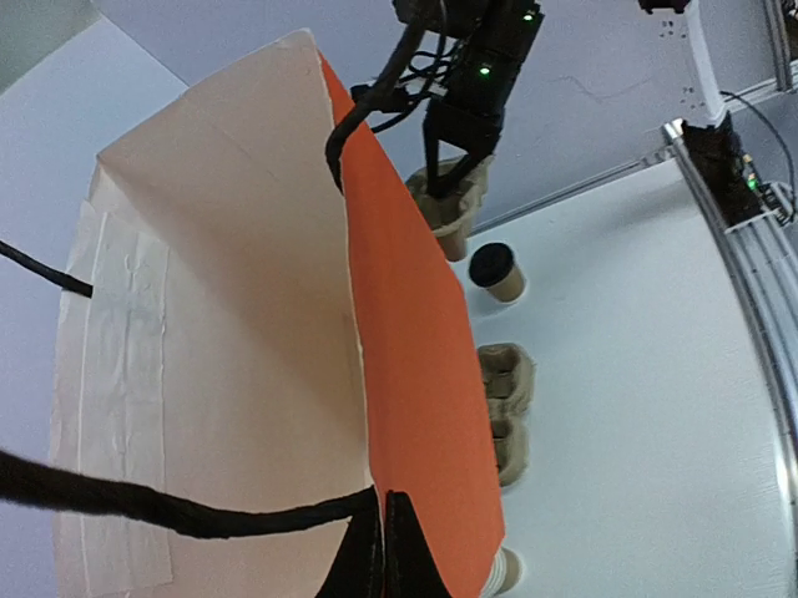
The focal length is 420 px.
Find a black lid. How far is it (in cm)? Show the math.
Pixel: (491, 264)
Edges: (470, 265), (513, 265)
Span in pixels = 513 - 470 = 43 px
Actual span ≈ 7.6 cm
Distance from the camera = focal length · actual span / span in pixels = 420 · 7.6 / 43 = 74.2 cm
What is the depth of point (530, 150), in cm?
79.4
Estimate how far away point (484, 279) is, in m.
0.716
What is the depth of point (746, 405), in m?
0.394
